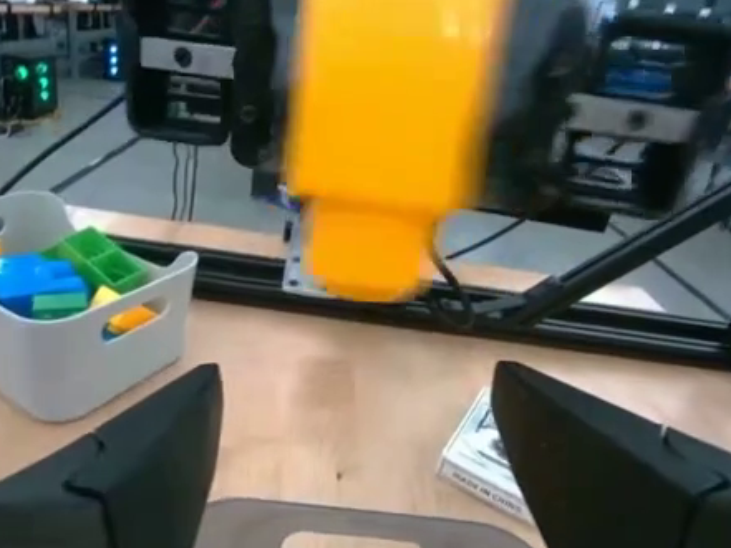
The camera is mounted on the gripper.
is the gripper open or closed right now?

it's open, with a wide gap between the two dark fingers.

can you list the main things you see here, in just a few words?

bin of colorful blocks, blurry yellow-orange object, small white box, gripper fingers, robot hardware

Give me the direct distance from the block located at (392,133) to the narrower stub located at (358,257). (in cm) Reply in plain English.

The segment joining the block located at (392,133) and the narrower stub located at (358,257) has a length of 2.5 cm.

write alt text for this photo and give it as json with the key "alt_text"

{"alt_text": "wrist camera view of a wooden work table with a pale bin of toy blocks, a small white box and a blurry yellow-orange object up close"}

